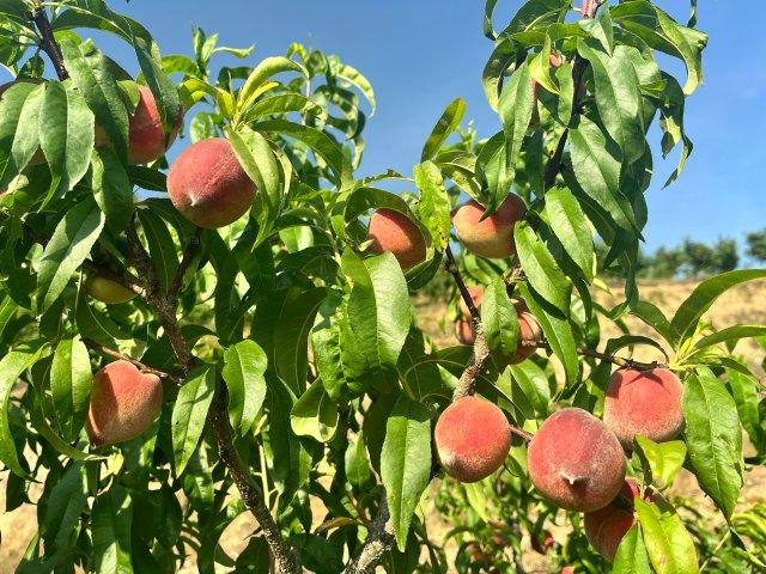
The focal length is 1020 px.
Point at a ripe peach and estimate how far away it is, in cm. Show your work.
Position in the image: (576, 460)
Edge pixels: (548, 417), (603, 506)
Size in the image = √((603 − 548)² + (506 − 417)²) = 105 px
Actual size ≈ 7.3 cm
Depth = focal length × actual size / size in the image = 1020 × 7.3 / 105 = 70.9 cm
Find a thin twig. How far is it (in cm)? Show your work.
Position in the image: (131, 360)
Edge pixels: (83, 340), (181, 382)
Size in the image = √((181 − 83)² + (382 − 340)²) = 107 px
Actual size ≈ 7.8 cm
Depth = focal length × actual size / size in the image = 1020 × 7.8 / 107 = 74.4 cm
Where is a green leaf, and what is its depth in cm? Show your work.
Position in the image: (406, 463)
Edge pixels: (400, 550), (411, 400)
Size in the image = √((411 − 400)² + (550 − 400)²) = 150 px
Actual size ≈ 10.2 cm
Depth = focal length × actual size / size in the image = 1020 × 10.2 / 150 = 69.4 cm
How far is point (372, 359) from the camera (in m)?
0.65
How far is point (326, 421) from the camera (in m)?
0.71
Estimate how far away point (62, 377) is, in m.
0.69
